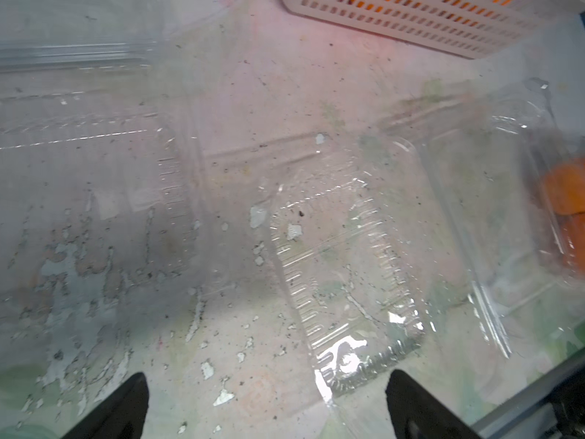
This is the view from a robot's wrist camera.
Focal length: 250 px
1. For alignment with the white basket @ x=469, y=29, what lateral step should the arm take?
Measured left/right from the fingertips, the white basket @ x=469, y=29 sits 23cm right.
2. Would the hand remain short of the white basket @ x=469, y=29 following a 17cm forward move along its axis?
yes
3. To get the white basket @ x=469, y=29 straight ahead of the gripper, up or down in its camera view?
Pointing the TCP at the white basket @ x=469, y=29 means moving it in the image up.
